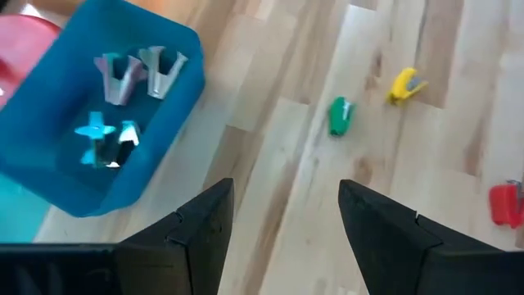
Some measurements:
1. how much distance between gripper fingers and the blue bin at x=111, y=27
29.1 cm
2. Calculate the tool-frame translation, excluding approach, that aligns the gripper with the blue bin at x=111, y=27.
left: 17.6 cm; up: 8.3 cm
